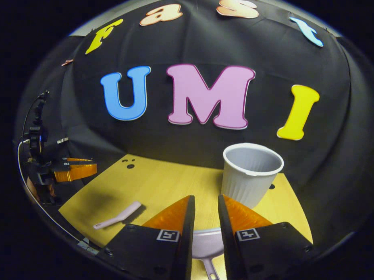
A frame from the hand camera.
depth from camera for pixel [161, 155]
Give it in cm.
73.5 cm.
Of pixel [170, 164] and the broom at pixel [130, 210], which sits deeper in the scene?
Pixel [170, 164].
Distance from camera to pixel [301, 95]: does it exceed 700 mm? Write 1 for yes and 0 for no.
0
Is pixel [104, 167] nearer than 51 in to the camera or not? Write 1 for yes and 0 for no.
1
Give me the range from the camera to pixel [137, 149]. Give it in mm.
772 mm.
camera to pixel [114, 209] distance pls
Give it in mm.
396 mm.
